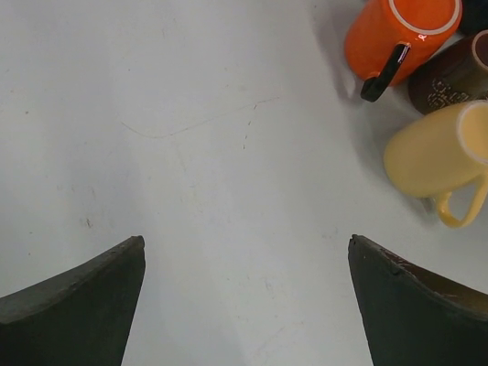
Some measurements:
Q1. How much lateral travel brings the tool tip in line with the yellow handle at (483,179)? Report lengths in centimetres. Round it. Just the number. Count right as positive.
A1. 20

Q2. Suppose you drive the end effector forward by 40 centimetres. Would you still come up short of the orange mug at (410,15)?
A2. no

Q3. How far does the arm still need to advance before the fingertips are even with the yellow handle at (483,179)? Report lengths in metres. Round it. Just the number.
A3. 0.12

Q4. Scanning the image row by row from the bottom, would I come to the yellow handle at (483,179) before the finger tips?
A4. no

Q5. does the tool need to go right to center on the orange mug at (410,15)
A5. yes

